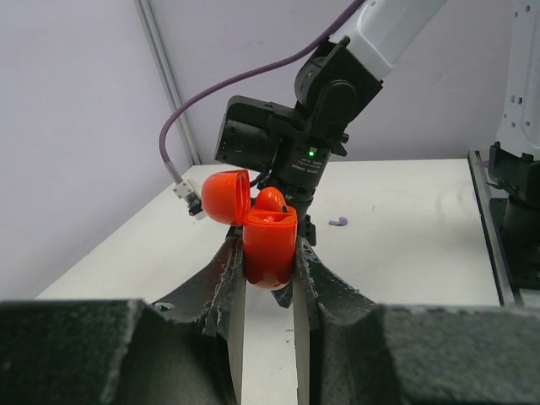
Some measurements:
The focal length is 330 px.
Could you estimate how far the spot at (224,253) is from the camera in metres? 0.120 m
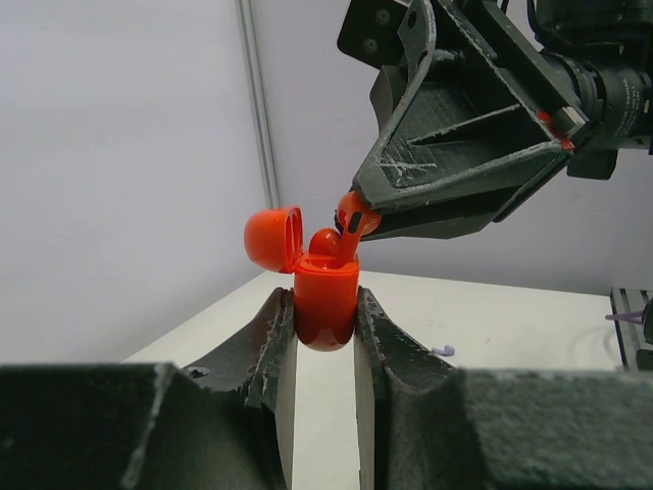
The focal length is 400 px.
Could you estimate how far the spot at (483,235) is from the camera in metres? 0.803 m
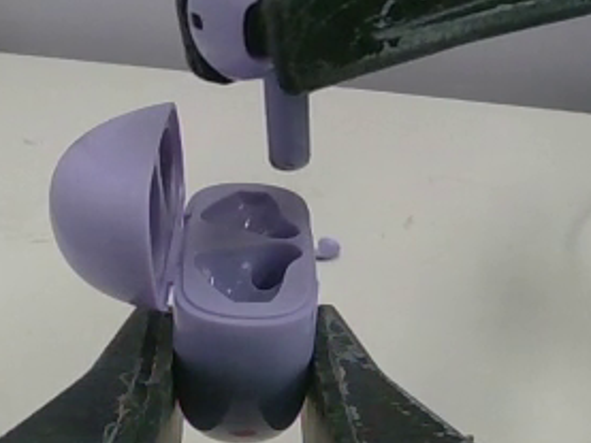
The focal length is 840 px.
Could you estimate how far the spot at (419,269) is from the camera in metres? 0.556 m
